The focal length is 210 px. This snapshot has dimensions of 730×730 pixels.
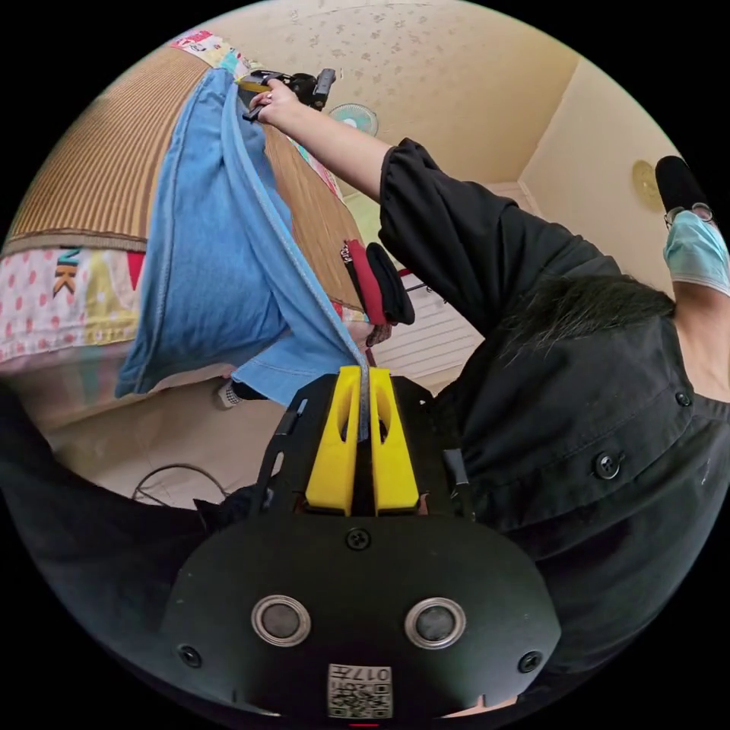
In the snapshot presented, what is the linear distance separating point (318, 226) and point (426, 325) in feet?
7.825

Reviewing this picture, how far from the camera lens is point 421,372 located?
313.9cm

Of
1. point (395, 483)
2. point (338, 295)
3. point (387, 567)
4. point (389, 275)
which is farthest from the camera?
point (389, 275)

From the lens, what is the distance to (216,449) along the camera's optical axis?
0.790 m

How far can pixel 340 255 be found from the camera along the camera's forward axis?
908 millimetres

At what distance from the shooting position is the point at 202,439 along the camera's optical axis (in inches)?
29.30

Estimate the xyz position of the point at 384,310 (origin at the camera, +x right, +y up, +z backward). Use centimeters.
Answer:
(7.1, 30.3, -102.1)

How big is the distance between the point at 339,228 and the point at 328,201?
0.194 metres

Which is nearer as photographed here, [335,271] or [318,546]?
[318,546]

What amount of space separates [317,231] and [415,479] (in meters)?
0.863

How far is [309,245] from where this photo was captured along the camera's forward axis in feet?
1.911

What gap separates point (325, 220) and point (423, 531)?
43.38 inches

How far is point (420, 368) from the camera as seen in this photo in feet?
10.246

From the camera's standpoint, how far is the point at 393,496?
0.063 m

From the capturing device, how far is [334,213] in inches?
40.32

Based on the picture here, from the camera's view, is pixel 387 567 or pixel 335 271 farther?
pixel 335 271

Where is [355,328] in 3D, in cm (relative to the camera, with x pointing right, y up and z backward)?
(-5.9, 18.5, -89.1)

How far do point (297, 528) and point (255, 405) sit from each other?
3.936ft

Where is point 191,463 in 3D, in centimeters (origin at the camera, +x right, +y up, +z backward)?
(-73.3, -37.0, -65.7)

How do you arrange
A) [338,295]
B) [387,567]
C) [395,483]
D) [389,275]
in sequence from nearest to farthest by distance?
1. [387,567]
2. [395,483]
3. [338,295]
4. [389,275]

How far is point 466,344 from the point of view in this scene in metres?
2.858

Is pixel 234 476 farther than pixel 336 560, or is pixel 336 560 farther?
pixel 234 476

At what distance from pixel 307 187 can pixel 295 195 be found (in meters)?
0.234
